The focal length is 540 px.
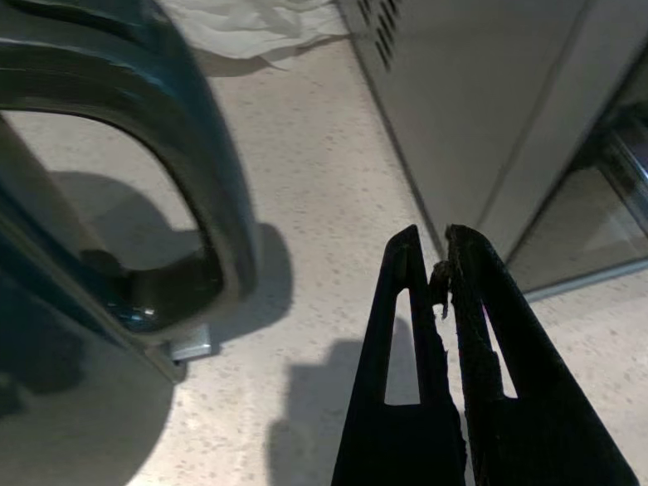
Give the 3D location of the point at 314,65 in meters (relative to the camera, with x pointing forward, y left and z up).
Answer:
(0.403, 0.006, 0.131)

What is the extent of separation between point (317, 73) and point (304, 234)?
0.136 m

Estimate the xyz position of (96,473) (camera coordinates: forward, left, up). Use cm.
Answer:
(23.5, 9.4, -9.7)

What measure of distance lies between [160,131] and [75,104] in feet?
0.058

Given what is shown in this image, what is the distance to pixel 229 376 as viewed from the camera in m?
0.283

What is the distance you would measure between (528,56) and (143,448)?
0.232m

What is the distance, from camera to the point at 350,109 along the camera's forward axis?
1.260 ft

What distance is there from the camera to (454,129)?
0.252m

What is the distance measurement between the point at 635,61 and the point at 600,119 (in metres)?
0.022

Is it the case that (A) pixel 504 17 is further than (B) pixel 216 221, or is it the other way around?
(A) pixel 504 17

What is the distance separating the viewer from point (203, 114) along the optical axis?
0.132m

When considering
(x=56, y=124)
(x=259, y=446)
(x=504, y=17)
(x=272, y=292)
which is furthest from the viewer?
(x=56, y=124)

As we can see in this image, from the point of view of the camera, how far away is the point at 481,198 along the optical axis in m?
0.240

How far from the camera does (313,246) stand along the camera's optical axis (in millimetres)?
329

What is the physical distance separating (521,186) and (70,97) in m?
0.153

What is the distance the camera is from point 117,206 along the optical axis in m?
0.346

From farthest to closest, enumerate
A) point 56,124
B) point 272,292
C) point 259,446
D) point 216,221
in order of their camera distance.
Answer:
point 56,124 > point 272,292 > point 259,446 > point 216,221

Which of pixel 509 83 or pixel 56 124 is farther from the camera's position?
pixel 56 124

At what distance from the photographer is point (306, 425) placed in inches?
10.69

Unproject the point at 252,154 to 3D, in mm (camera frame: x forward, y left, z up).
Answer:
(363, 46, 58)

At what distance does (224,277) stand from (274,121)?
21.8cm

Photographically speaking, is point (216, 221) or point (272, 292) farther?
point (272, 292)

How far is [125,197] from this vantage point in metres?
0.349
